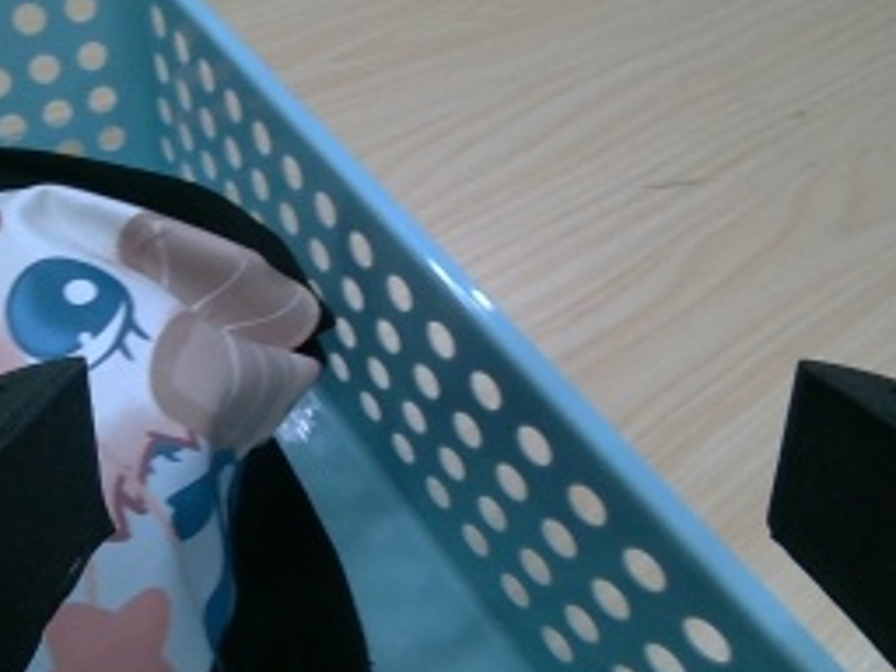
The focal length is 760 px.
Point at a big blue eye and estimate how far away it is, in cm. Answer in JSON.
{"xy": [68, 306], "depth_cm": 13.5}
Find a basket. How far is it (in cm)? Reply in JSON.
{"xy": [589, 649], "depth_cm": 16.3}
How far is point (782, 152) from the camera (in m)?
0.332
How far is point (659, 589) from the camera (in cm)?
13.6
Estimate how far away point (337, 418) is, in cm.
22.7
